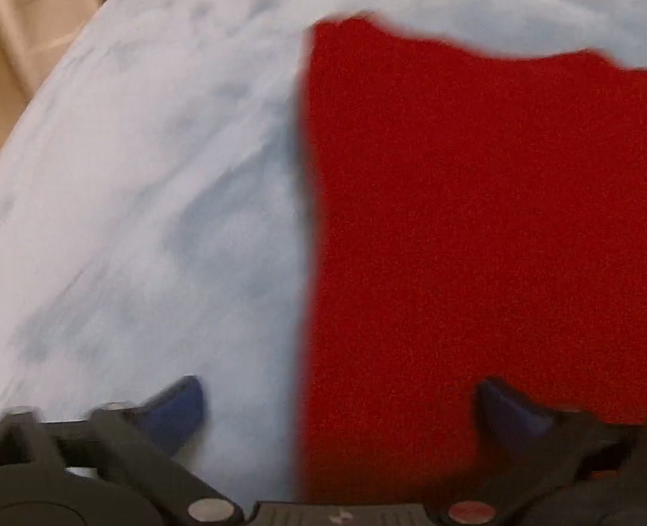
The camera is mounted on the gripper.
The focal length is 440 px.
The spot at 68,269 is how far from the camera? I need it in mm. Return JSON.
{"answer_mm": 211}

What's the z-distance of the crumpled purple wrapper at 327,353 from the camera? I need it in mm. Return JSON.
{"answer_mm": null}

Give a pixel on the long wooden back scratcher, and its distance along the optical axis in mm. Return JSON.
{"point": null, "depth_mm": null}

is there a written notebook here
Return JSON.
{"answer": false}

